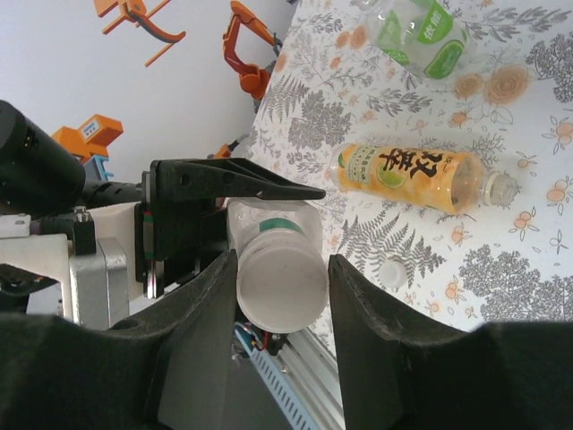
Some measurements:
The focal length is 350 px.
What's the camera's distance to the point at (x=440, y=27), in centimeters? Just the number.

35.1

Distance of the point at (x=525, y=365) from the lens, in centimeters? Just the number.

3.2

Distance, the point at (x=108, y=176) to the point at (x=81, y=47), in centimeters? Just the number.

24.0

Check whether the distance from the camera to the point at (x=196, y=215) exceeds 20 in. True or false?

False.

